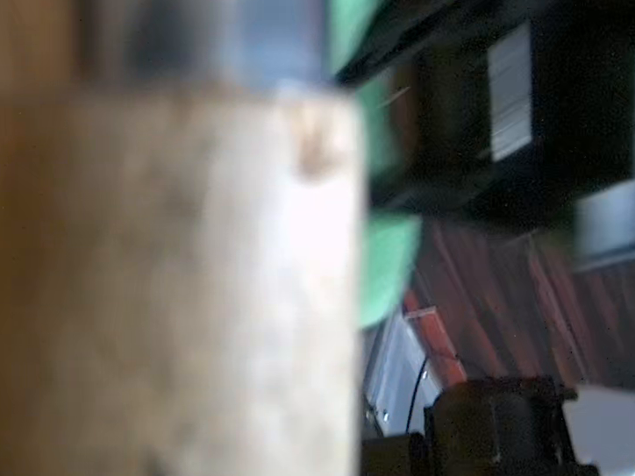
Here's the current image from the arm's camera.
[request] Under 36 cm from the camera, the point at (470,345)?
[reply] no
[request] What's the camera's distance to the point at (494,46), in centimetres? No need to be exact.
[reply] Maybe 16 cm.
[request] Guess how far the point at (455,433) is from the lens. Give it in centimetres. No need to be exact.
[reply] Estimated at 37 cm.
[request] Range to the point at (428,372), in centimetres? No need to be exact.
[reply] 71 cm or so.
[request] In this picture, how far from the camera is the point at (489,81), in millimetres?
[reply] 159 mm.
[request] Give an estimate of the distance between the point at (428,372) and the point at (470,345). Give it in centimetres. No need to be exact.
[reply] 5 cm
